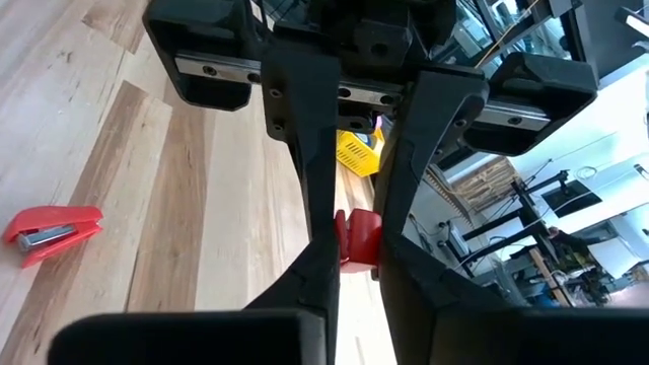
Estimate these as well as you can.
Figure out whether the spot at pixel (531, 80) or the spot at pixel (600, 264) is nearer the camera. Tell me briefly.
the spot at pixel (531, 80)
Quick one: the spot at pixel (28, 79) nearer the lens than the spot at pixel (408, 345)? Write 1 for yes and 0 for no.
0
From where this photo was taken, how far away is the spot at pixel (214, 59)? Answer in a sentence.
I'd say 5.7 inches.
